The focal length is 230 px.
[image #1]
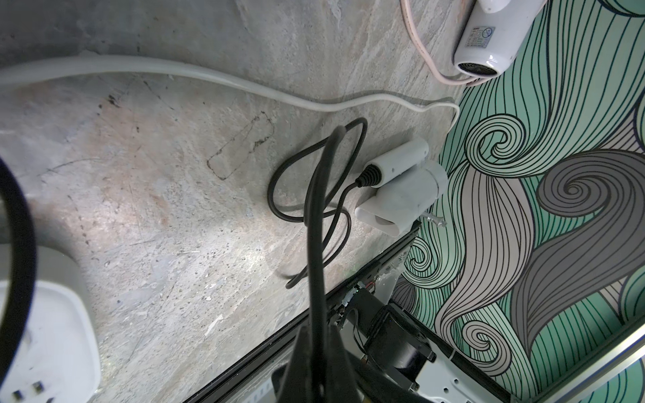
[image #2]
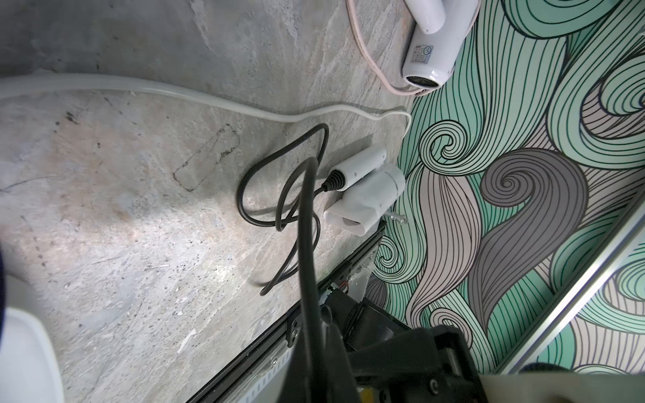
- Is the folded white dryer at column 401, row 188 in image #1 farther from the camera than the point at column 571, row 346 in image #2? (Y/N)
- N
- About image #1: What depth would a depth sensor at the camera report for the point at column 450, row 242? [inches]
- about 22.8 inches
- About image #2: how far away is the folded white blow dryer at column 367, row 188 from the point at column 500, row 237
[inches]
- about 15.6 inches
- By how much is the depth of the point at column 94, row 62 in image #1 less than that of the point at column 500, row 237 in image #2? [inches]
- 16.3 inches
